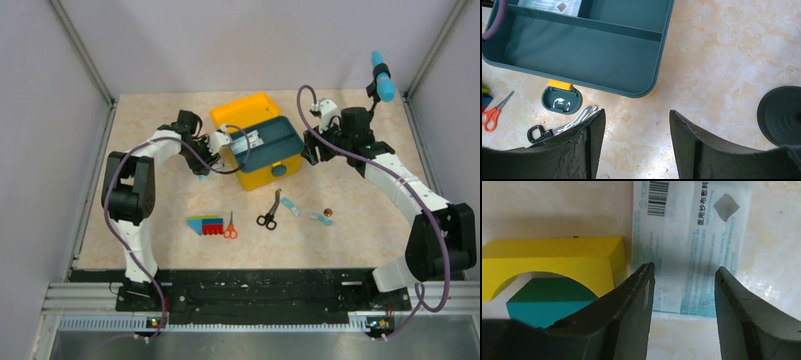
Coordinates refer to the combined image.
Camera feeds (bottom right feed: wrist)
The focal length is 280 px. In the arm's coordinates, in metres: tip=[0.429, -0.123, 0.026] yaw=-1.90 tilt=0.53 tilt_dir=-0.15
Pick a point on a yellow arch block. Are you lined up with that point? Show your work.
Yellow arch block: pixel (543, 260)
Where the gripper would land: (684, 262)
Gap right in the image ≈ -0.064 m
Gap up in the image ≈ 0.011 m
Image right, in the arm's axes = (cos(yaw), sin(yaw)) = (cos(-1.90), sin(-1.90)) = (-0.323, -0.946)
Image up, in the arm's axes = (-sin(yaw), cos(yaw)) = (0.946, -0.323)
Move = gap right * image right + gap up * image up = -0.064 * (-0.323, -0.946) + 0.011 * (0.946, -0.323) = (0.031, 0.057) m
Target = tip + move = (0.429, -0.123) + (0.031, 0.057) = (0.460, -0.066) m
Length of the move = sqrt(0.031^2 + 0.057^2) = 0.065 m
Lined up (within 0.02 m)? 0.065 >= 0.02, so no
